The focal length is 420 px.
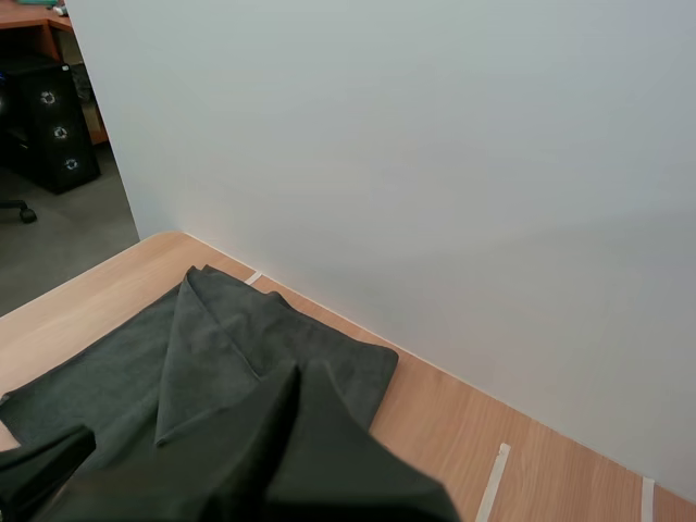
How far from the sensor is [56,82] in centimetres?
180.2

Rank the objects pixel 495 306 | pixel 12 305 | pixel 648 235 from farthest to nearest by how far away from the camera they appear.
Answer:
pixel 12 305, pixel 495 306, pixel 648 235

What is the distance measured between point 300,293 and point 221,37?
0.380 meters

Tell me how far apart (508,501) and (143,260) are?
657 millimetres

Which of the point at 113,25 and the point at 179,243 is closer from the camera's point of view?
the point at 113,25

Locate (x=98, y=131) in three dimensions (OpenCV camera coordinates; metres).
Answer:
(-1.342, -0.715, 2.221)

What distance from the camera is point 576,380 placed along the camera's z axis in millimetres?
514

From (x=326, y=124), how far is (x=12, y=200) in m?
1.945

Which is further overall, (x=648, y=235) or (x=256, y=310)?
(x=256, y=310)

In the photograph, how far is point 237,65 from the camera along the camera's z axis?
51.9 cm

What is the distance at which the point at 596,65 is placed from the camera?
350mm

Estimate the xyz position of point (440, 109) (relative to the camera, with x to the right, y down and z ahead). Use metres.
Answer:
(0.092, -0.158, 0.427)

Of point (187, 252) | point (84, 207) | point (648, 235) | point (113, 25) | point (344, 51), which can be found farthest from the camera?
point (84, 207)

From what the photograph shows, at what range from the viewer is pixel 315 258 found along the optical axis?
629mm

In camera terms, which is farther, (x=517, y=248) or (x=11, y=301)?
(x=11, y=301)

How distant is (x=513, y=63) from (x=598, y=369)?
14.01 inches

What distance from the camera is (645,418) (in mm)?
493

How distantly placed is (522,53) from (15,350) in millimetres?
697

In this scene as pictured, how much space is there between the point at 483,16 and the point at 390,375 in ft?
1.455

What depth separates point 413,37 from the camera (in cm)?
40.6

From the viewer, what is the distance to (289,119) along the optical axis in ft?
1.702

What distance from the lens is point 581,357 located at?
494 millimetres

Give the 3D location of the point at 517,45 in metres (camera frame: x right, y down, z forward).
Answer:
(0.147, -0.195, 0.369)
